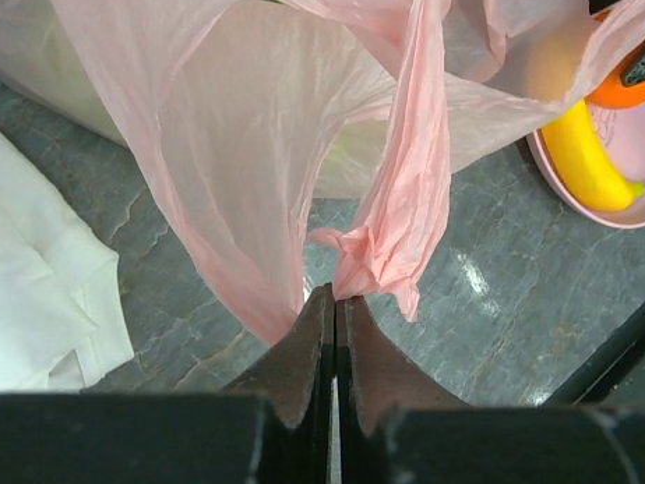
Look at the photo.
Need depth of the surface at (64, 205) from the camera.
A. 288 millimetres
B. 67 millimetres
C. 139 millimetres
Answer: A. 288 millimetres
Estimate the distance that separates the surface at (64, 205) and the surface at (460, 214).
A. 516 millimetres
B. 136 millimetres
C. 265 millimetres
Answer: C. 265 millimetres
Which is nearer to the camera, would you say: the surface at (460, 214) or the surface at (218, 399)?
A. the surface at (460, 214)
B. the surface at (218, 399)
Answer: B. the surface at (218, 399)
Say how much deeper the surface at (144, 387) sits than the surface at (162, 458).
A. 147 millimetres
B. 284 millimetres
Answer: B. 284 millimetres
How much distance separates the camera from the surface at (20, 460)?
A. 7 millimetres
B. 15 millimetres
C. 4 millimetres
D. 32 millimetres
Answer: D. 32 millimetres
Give the depth of the surface at (126, 155) relative to the camera.
A. 318 millimetres
B. 158 millimetres
Answer: A. 318 millimetres
